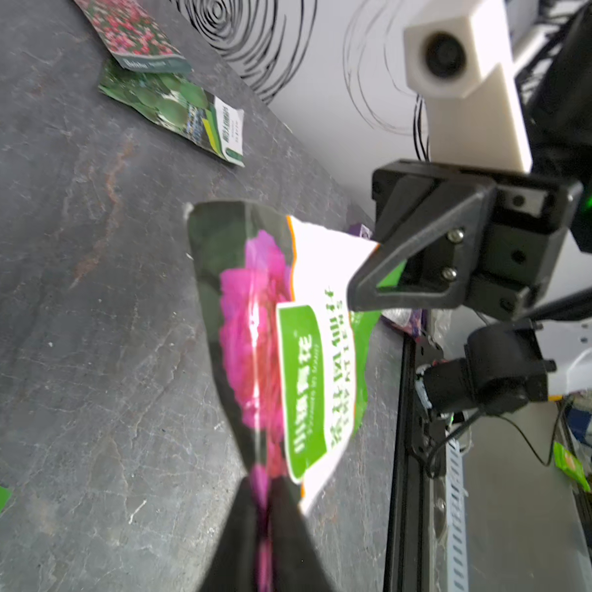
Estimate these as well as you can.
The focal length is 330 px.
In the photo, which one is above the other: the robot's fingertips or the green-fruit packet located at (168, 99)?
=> The green-fruit packet located at (168, 99).
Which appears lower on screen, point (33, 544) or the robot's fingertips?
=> Point (33, 544).
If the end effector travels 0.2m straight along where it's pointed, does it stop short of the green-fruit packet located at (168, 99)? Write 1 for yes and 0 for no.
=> 1
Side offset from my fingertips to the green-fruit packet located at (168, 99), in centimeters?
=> Left: 11cm.
